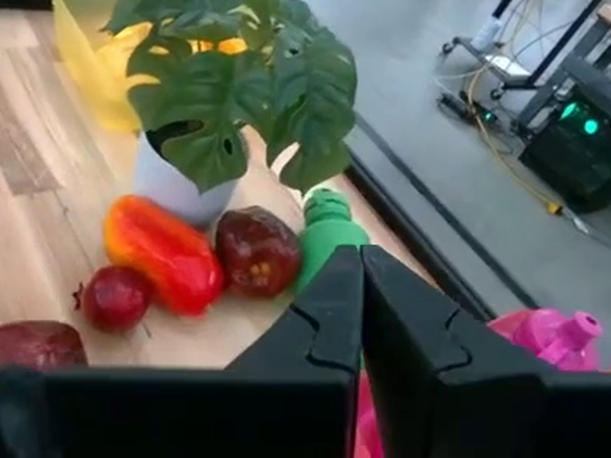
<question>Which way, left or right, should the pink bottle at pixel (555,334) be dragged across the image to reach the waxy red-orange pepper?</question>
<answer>left</answer>
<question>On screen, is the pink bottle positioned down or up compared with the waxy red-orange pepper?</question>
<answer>down</answer>
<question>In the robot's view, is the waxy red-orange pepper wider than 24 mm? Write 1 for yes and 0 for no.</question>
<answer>1</answer>
